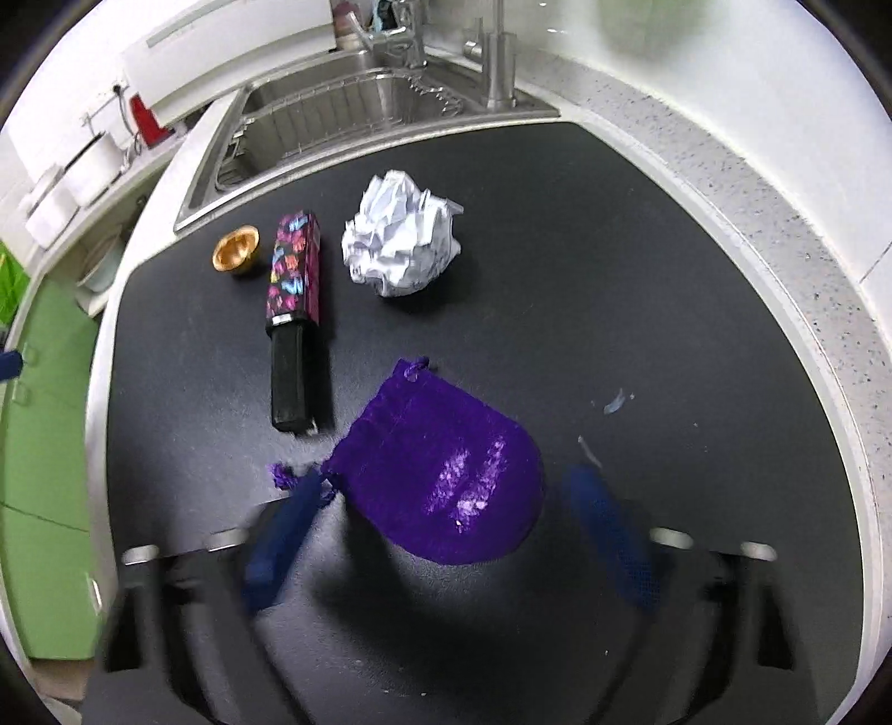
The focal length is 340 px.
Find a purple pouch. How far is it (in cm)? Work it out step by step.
Pixel: (435, 467)
Edges: (394, 542), (490, 407)
Size in pixels = sqrt((490 - 394)^2 + (542 - 407)^2) = 166 px
Actual size ≈ 6.1 cm
Distance from the camera = focal length * actual size / size in pixels = 340 * 6.1 / 166 = 12.5 cm
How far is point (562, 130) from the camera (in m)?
0.247
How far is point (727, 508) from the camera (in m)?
0.111
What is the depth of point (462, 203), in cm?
19.5
